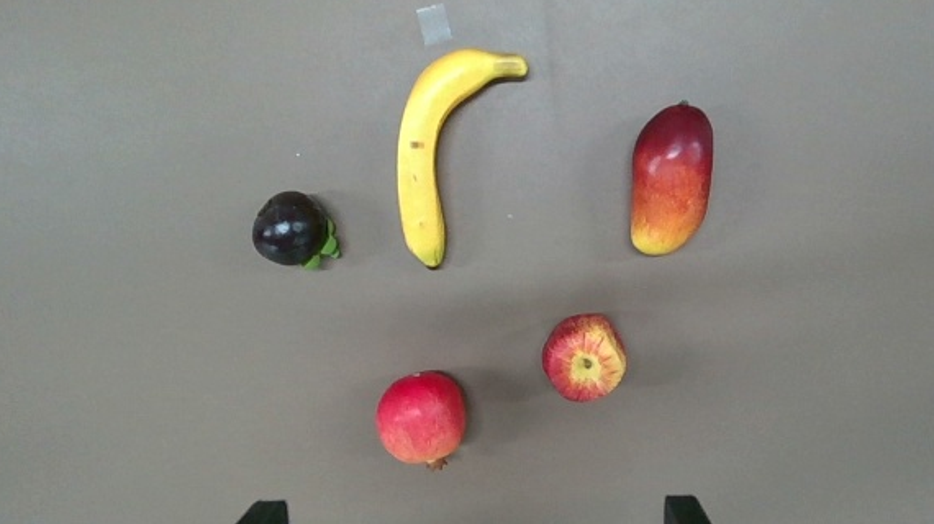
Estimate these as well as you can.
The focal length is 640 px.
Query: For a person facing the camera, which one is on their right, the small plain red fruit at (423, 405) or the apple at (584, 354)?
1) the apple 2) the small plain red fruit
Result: 2) the small plain red fruit
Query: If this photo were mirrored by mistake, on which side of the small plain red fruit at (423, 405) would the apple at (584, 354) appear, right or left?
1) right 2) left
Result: 2) left
